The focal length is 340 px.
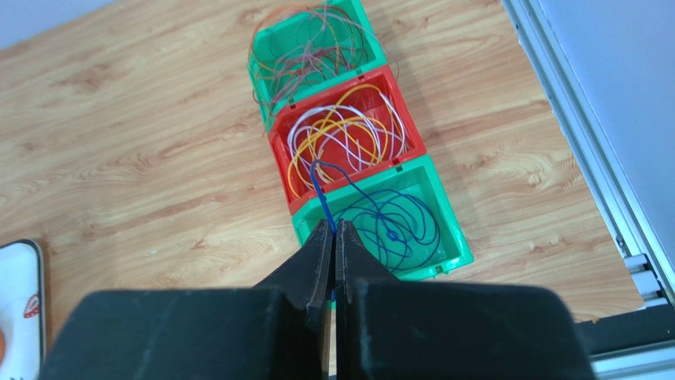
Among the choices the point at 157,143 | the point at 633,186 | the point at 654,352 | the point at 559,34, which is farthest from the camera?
the point at 157,143

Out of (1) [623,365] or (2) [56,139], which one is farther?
(2) [56,139]

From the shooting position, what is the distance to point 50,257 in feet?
1.773

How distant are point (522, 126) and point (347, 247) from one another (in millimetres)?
409

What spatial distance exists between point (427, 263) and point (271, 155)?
0.261m

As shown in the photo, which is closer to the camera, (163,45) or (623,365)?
(623,365)

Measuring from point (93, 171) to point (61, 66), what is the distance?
0.239 meters

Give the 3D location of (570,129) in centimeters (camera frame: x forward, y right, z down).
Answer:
(42.9, 30.2, -7.5)

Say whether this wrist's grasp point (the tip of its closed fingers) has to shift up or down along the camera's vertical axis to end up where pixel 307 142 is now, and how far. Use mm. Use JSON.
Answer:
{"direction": "up", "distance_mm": 81}

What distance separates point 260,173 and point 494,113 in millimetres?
327

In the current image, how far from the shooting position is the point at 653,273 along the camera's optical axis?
15.04 inches

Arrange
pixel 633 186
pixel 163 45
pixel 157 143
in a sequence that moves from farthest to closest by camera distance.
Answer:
1. pixel 163 45
2. pixel 157 143
3. pixel 633 186

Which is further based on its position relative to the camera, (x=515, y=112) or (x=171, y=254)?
(x=171, y=254)

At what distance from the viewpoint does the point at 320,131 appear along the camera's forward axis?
429 millimetres

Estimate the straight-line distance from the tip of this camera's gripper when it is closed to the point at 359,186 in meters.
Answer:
0.227

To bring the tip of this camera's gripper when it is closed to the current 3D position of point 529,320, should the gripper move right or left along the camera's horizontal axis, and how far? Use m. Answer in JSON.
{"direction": "right", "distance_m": 0.019}

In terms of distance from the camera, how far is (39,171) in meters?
0.585

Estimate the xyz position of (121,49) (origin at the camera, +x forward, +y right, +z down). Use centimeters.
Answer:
(60.6, -38.1, -25.0)

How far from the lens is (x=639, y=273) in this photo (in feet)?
1.254

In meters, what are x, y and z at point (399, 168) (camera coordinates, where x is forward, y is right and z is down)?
(0.372, 0.073, -0.022)

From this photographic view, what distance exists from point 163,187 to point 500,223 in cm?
47.9

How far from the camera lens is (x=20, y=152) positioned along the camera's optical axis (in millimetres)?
605

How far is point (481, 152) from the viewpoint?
43.1 cm

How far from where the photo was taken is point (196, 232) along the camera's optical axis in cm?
49.4

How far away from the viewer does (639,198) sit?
15.92 inches

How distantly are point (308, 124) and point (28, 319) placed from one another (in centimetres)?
52.8

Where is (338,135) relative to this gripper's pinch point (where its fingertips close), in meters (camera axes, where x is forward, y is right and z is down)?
(0.297, 0.008, -0.087)
